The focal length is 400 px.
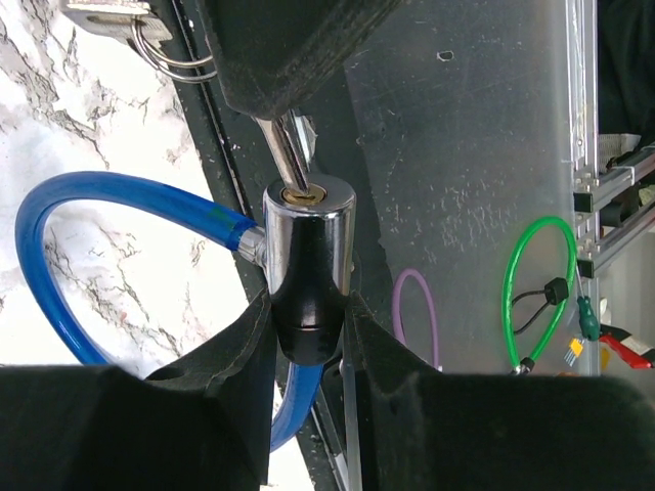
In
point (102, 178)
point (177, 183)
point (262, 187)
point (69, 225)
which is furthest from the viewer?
point (262, 187)

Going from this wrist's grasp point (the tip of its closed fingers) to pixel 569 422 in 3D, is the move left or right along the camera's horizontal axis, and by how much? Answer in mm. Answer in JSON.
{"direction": "right", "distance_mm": 25}

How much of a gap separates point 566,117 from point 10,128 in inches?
25.31

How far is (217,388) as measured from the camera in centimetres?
6.2

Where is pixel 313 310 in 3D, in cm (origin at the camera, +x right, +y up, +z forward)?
(-0.5, -1.7, 11.6)

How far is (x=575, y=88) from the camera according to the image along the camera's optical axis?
57.3cm

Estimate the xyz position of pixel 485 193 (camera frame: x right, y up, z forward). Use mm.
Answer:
(193, 70, 496)

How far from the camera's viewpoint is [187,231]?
0.303 meters

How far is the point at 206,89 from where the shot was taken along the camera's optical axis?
0.296 m

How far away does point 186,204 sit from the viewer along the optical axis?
0.135 metres

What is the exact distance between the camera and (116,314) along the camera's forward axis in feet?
0.932

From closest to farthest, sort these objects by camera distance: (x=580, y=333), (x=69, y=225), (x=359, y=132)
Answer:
1. (x=69, y=225)
2. (x=359, y=132)
3. (x=580, y=333)

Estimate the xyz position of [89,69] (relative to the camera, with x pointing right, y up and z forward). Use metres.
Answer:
(-0.153, 0.115, 0.252)

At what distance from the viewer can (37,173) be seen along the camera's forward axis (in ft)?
0.806

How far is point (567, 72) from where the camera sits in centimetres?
55.8

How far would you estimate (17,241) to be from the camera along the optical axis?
21.5 cm

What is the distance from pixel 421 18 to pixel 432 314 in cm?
31.5

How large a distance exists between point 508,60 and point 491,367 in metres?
0.406

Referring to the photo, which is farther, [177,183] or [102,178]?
[177,183]

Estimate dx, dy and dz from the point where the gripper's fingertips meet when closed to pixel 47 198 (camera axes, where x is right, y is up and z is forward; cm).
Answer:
(-11.9, 4.2, 2.7)

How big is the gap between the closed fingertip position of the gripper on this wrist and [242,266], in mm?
197

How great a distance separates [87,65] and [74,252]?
4.71 inches

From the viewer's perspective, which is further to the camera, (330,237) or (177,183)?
(177,183)

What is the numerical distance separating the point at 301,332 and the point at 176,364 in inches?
1.80

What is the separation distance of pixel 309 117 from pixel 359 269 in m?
0.152

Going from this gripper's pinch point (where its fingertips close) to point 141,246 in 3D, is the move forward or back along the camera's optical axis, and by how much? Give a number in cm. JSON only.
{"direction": "forward", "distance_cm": 13.7}

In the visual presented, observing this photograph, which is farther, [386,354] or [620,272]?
[620,272]
